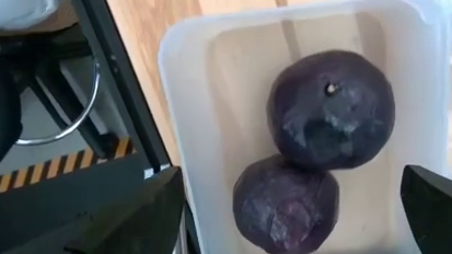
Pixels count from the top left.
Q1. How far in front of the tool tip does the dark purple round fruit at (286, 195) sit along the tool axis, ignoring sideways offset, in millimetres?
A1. roughly 68 millimetres

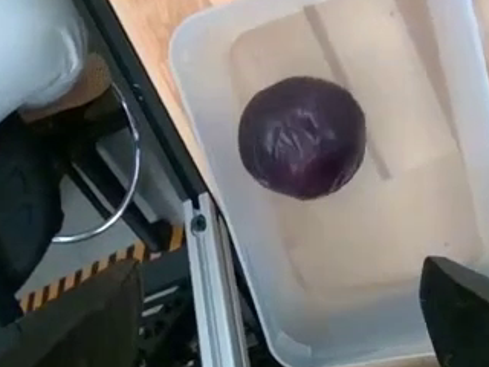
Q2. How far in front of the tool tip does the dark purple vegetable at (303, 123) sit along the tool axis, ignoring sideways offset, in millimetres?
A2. roughly 141 millimetres

